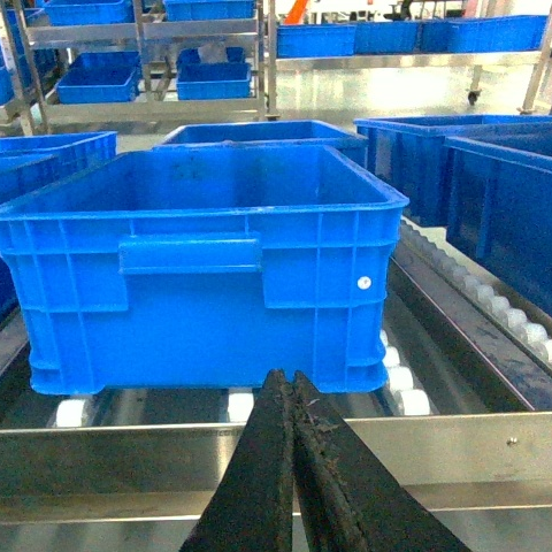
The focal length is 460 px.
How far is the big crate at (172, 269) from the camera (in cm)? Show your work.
True span ≈ 29.2 cm
Opposite edges: (12, 271), (387, 267)
Span in the image = √((387 − 12)² + (271 − 267)²) = 375 px
Depth = focal length × true span / span in the image = 460 × 29.2 / 375 = 35.8 cm
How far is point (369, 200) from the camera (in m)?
0.41
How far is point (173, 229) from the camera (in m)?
0.34
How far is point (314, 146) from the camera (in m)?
0.71
